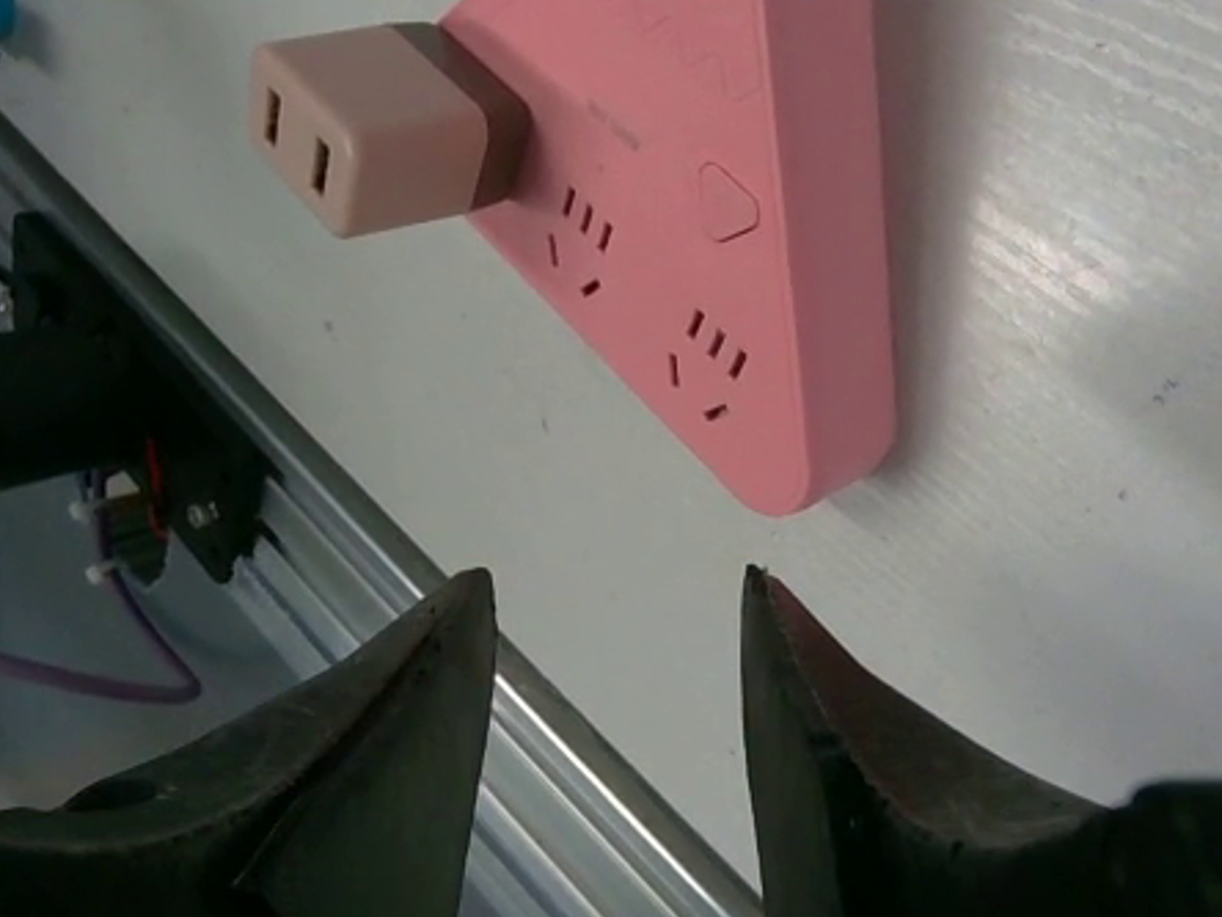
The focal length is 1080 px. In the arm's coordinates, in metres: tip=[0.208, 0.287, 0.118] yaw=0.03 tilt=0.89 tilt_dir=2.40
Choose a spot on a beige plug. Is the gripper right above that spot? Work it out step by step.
Beige plug: at (389, 128)
Going straight down, the gripper lands at: (969, 433)
Offset right in the image ≈ -0.090 m
Offset up in the image ≈ 0.061 m
Image right, in the arm's axes = (cos(yaw), sin(yaw)) = (cos(0.03), sin(0.03)) = (1.000, 0.030)
Image up, in the arm's axes = (-sin(yaw), cos(yaw)) = (-0.030, 1.000)
Move = offset right × image right + offset up × image up = -0.090 × (1.000, 0.030) + 0.061 × (-0.030, 1.000) = (-0.092, 0.058) m
Goal = tip + move = (0.208, 0.287) + (-0.092, 0.058) = (0.116, 0.345) m
Distance to move = √((-0.092)² + 0.058²) = 0.109 m
Lined up (within 0.02 m)? 0.109 ≥ 0.02, so no
